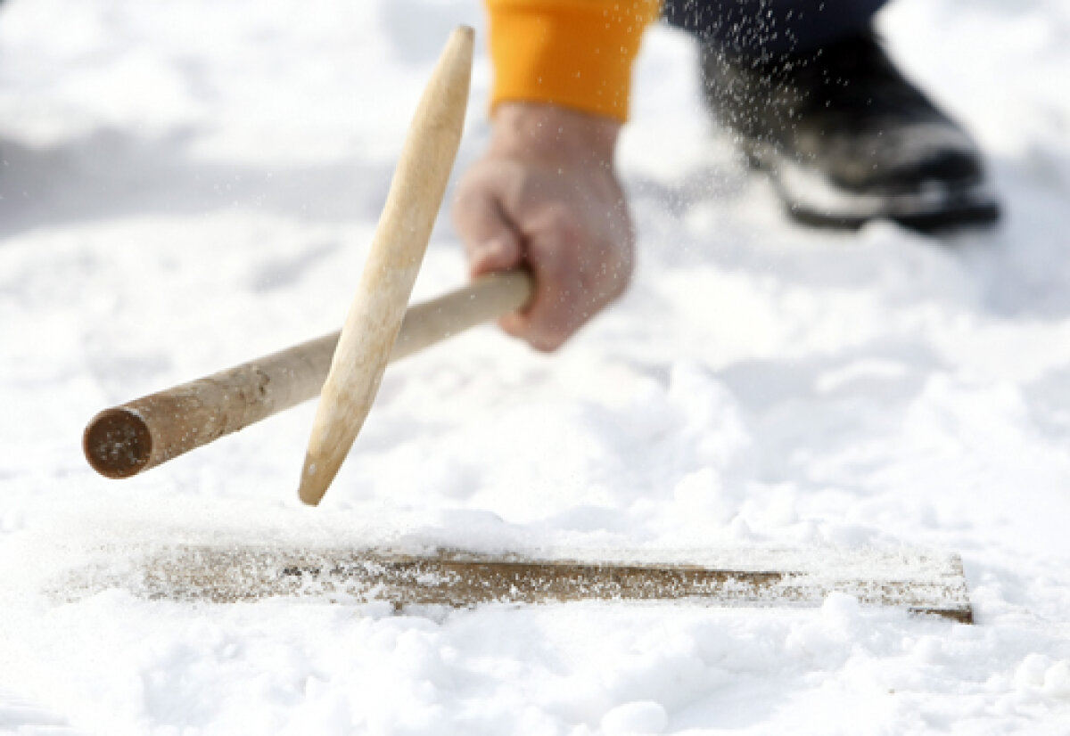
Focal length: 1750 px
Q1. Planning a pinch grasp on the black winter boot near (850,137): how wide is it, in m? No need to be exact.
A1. 0.12 m

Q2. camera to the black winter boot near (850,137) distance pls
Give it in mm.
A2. 1115 mm

